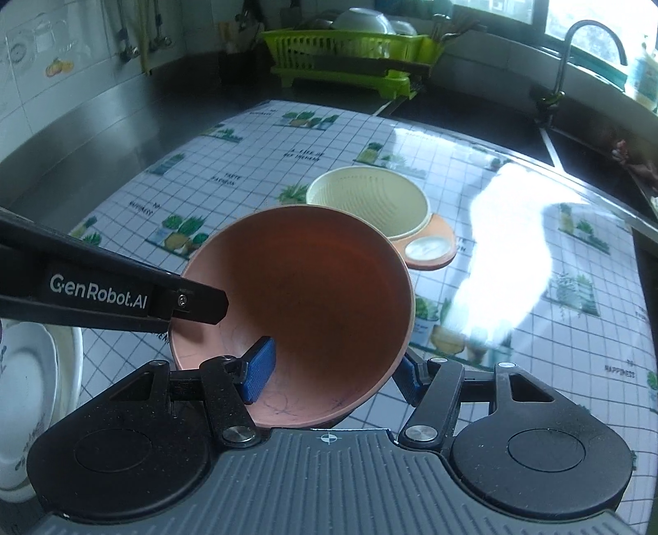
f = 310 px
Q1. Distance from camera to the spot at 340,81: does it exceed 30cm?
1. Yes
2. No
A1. 1

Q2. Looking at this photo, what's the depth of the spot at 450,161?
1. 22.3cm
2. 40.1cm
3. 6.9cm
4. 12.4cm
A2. 2

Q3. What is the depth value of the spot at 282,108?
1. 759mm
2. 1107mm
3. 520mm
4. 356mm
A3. 3

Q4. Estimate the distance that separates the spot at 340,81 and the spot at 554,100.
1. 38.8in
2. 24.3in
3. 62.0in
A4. 2

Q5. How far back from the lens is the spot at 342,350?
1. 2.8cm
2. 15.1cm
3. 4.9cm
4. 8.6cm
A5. 2

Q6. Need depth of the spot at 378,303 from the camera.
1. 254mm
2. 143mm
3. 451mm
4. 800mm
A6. 2

